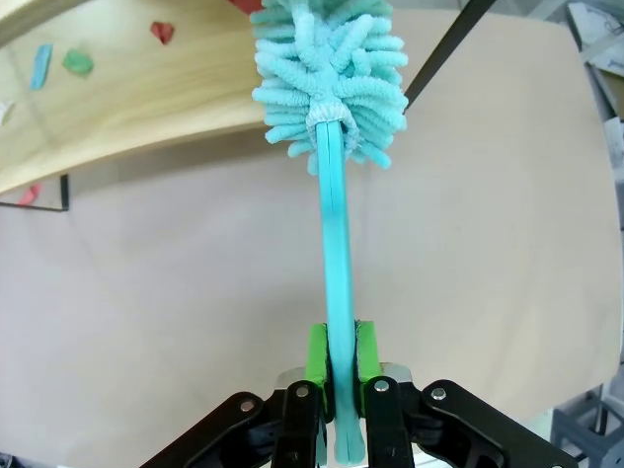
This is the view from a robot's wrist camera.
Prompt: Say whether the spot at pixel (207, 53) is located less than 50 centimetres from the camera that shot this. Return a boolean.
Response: true

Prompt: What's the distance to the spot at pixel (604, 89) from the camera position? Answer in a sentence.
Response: Measured from the camera, the spot at pixel (604, 89) is 129.8 centimetres away.

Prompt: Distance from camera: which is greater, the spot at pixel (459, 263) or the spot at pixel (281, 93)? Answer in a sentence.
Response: Looking at the spot at pixel (459, 263) and the spot at pixel (281, 93), the one further back is the spot at pixel (459, 263).

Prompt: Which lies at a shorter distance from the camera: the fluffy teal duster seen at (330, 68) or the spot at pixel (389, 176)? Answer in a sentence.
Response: From the camera's viewpoint, the closer of the fluffy teal duster seen at (330, 68) and the spot at pixel (389, 176) is the fluffy teal duster seen at (330, 68).

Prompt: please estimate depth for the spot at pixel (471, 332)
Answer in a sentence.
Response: The z-distance from the camera to the spot at pixel (471, 332) is 40.9 centimetres.

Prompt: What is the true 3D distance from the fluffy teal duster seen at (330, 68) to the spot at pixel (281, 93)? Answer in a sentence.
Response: Measured point to point, the fluffy teal duster seen at (330, 68) and the spot at pixel (281, 93) are 1.9 centimetres apart.

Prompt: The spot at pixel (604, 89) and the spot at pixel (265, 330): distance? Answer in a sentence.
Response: The estimated distance from the spot at pixel (265, 330) to the spot at pixel (604, 89) is 200.6 centimetres.

